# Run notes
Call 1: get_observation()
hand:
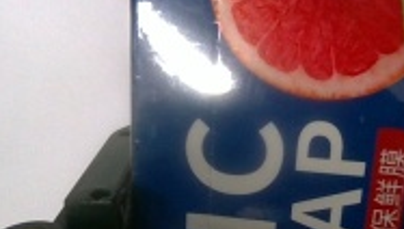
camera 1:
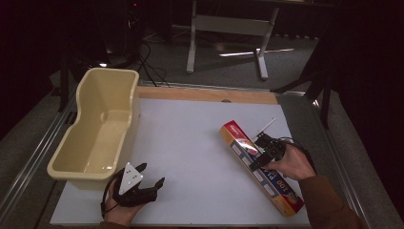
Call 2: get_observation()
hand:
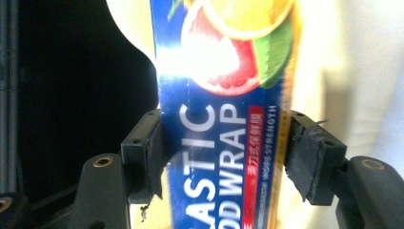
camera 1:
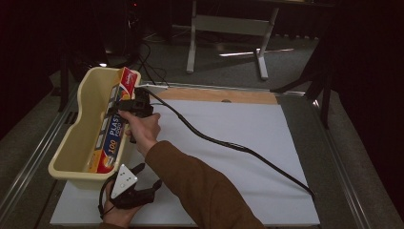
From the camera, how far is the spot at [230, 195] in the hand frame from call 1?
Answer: 7.5 cm
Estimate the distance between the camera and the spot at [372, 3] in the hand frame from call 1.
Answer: 6.6 cm
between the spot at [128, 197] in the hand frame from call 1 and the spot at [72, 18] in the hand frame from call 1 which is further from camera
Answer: the spot at [72, 18] in the hand frame from call 1
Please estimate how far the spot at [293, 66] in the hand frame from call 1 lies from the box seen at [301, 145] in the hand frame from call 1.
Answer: 1.2 cm
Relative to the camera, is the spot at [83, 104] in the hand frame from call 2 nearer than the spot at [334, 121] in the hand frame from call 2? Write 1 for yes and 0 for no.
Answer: 0
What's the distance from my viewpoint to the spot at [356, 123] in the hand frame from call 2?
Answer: 19.3 cm
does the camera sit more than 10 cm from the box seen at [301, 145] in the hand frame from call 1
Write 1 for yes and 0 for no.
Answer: 0
